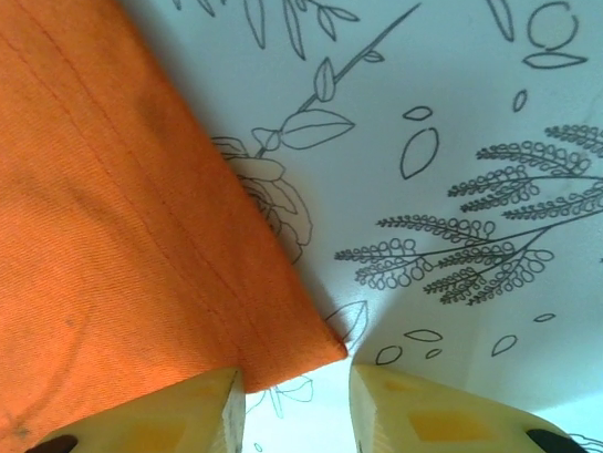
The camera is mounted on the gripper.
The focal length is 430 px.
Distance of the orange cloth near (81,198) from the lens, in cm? 8.5 cm
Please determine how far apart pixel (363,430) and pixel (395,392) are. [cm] 1.4 cm
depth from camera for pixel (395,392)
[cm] 7.6 cm
